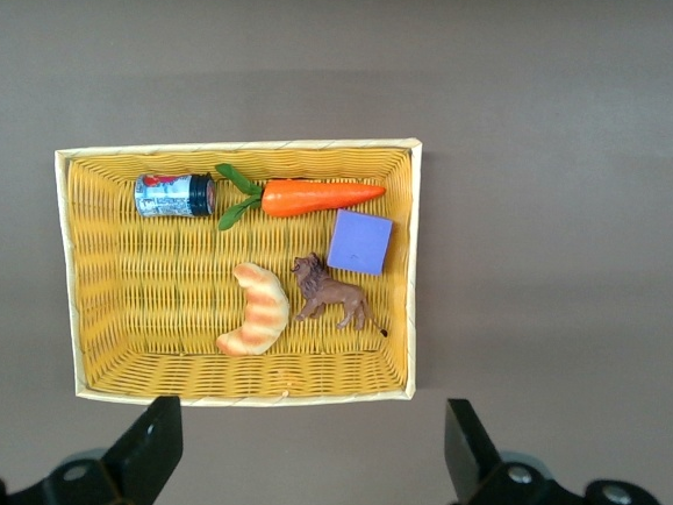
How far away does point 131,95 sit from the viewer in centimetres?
53.2

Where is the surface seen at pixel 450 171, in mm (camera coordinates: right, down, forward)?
(138, -98, 538)

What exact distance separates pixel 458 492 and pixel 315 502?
0.54 meters

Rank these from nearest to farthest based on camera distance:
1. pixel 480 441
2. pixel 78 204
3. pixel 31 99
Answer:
pixel 480 441, pixel 78 204, pixel 31 99

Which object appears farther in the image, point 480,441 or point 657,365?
point 657,365

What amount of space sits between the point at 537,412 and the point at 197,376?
434 millimetres

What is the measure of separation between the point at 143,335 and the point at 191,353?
0.06 meters

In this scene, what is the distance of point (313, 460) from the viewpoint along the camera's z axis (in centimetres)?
59.1

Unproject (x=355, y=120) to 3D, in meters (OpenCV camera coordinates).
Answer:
(0.022, -0.157, 0.531)

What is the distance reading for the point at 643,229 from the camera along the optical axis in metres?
0.54

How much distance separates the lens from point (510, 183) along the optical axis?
0.54 metres

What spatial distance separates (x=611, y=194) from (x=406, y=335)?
309 mm

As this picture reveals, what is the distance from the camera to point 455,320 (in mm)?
563

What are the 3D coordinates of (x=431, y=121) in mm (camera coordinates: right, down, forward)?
(114, -156, 530)

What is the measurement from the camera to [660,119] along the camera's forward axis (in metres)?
0.53

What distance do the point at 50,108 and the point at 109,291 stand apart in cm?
22.8

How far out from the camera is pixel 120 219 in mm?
547

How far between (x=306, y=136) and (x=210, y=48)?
15.0cm

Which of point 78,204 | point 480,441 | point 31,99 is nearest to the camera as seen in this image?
point 480,441

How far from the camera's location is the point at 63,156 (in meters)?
0.48

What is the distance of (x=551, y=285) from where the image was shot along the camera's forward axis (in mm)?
555

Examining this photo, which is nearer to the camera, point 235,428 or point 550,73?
point 550,73

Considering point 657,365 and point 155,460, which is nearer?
point 155,460
